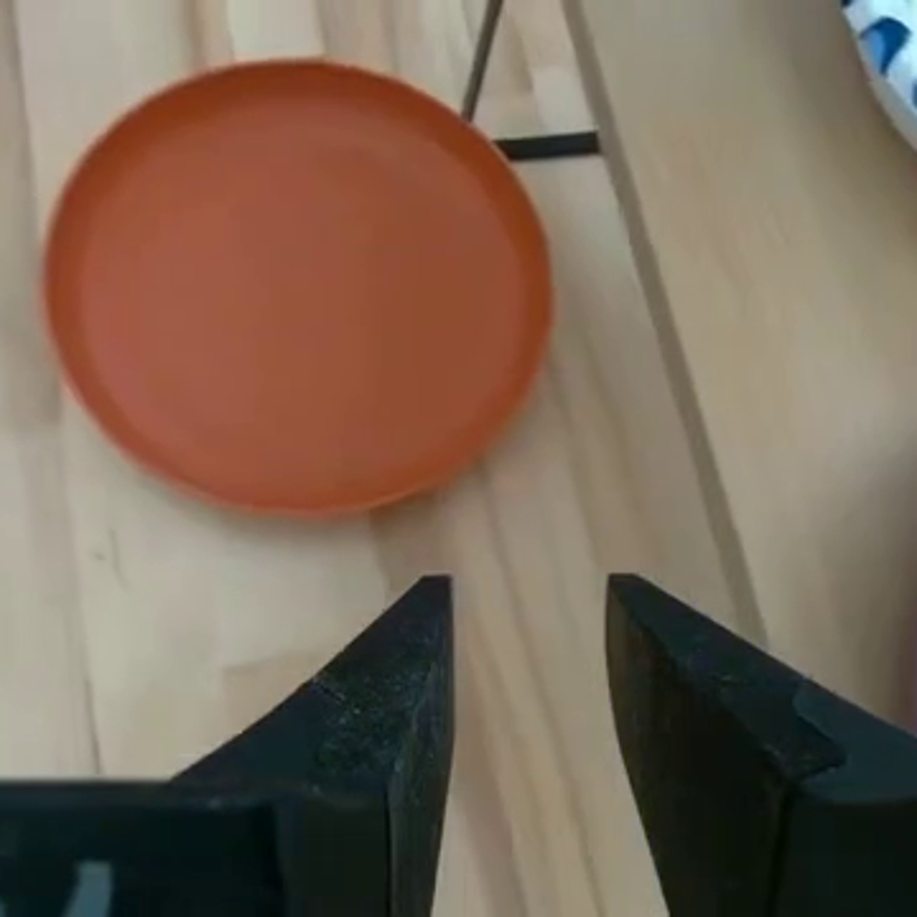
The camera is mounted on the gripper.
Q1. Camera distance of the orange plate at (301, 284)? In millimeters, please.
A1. approx. 347 mm

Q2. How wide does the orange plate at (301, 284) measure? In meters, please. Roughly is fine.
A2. approx. 0.20 m

